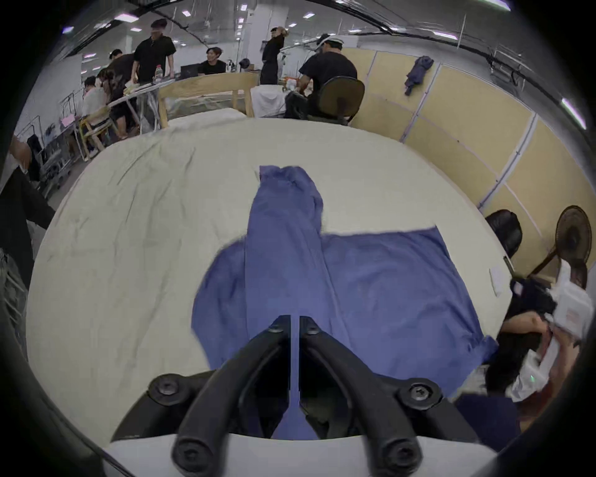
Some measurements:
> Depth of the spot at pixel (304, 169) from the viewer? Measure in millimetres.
475
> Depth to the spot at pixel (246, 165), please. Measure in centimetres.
44.3
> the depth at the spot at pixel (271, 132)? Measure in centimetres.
62.7
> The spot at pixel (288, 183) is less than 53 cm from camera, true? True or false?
true
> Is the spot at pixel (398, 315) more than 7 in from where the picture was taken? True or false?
true
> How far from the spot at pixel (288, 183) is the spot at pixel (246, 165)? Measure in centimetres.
15.4
